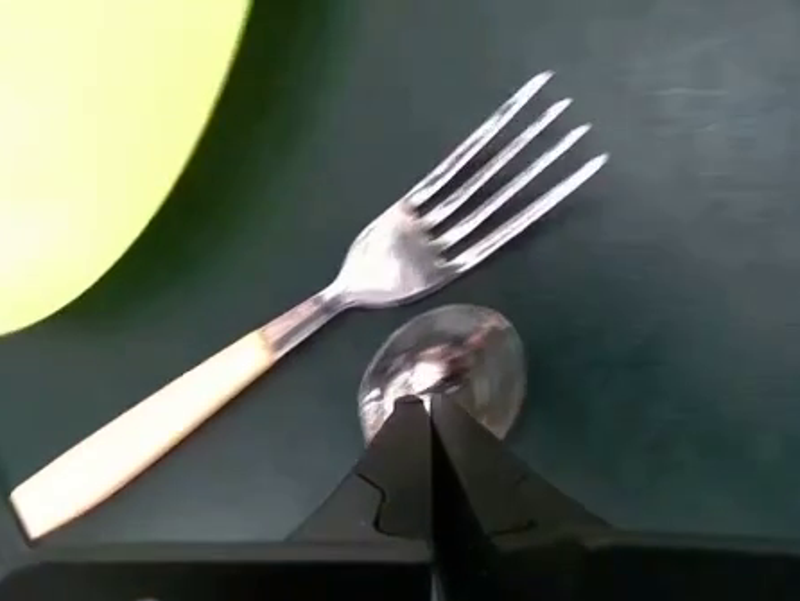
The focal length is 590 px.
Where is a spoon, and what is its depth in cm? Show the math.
Position in the image: (449, 356)
Endpoints: (365, 375), (525, 370)
Size in the image = sqrt((525 - 365)^2 + (375 - 370)^2) = 160 px
Real size ≈ 4.1 cm
Depth = focal length * real size / size in the image = 590 * 4.1 / 160 = 15.1 cm
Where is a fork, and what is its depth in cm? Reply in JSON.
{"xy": [404, 261], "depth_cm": 14.4}
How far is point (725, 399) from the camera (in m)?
0.123
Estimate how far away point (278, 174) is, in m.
0.164
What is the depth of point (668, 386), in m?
0.128
